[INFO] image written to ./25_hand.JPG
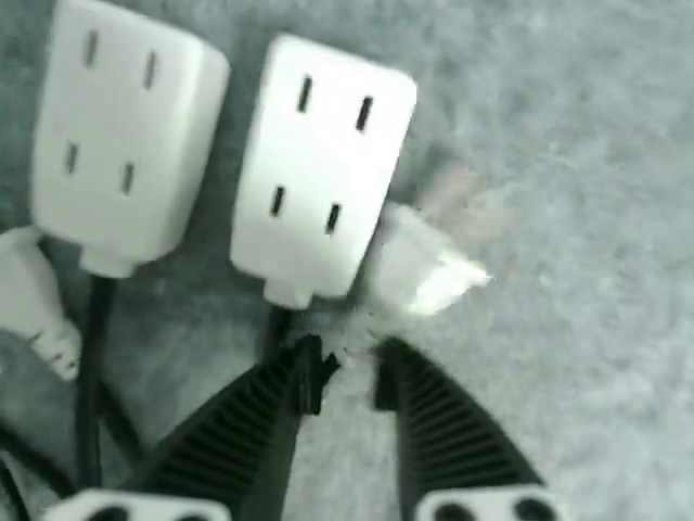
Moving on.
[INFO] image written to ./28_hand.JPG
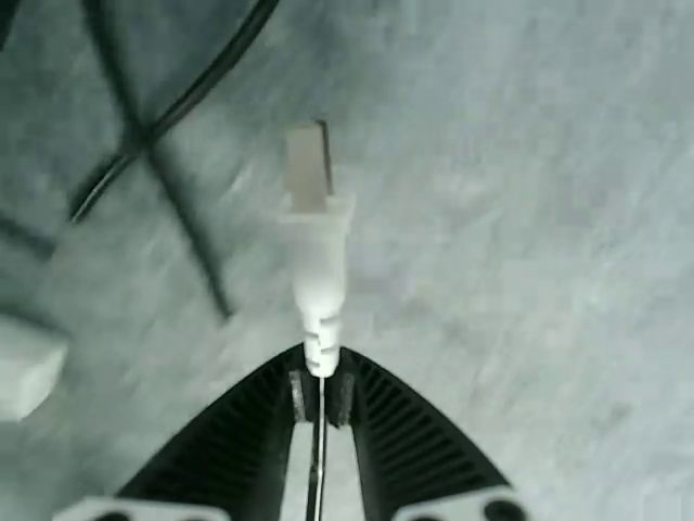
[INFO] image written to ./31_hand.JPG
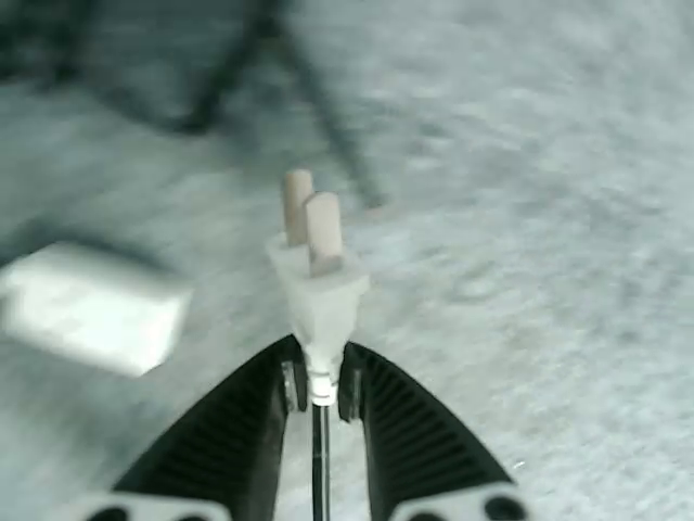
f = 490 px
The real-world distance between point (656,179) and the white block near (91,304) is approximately 19.5 cm.
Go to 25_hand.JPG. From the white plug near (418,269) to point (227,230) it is 5.2 cm.
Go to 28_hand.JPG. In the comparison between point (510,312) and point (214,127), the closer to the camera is point (214,127).
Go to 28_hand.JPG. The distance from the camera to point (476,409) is 20.5 cm.
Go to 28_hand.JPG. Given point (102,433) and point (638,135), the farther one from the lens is point (102,433).
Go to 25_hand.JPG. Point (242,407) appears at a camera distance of 9.7 cm.
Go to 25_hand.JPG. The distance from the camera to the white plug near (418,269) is 10.8 cm.
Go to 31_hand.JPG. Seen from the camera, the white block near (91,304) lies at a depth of 16.1 cm.
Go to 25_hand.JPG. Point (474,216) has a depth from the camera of 12.1 cm.
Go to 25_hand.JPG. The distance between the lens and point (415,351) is 12.5 cm.
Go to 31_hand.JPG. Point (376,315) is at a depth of 18.3 cm.
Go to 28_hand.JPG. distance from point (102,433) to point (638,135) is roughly 24.1 cm
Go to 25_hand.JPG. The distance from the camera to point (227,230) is 12.7 cm.
